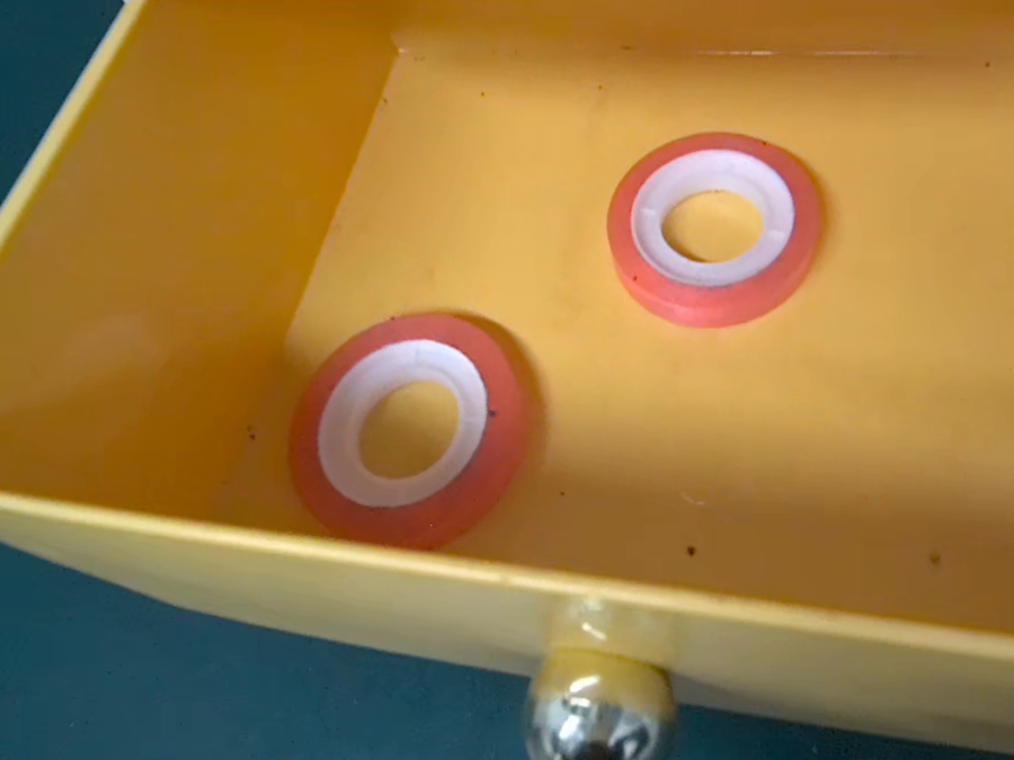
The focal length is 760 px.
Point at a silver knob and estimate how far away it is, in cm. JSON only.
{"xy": [598, 699], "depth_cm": 10.8}
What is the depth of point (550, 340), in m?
0.194
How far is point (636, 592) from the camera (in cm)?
8.9
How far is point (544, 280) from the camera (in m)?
0.201
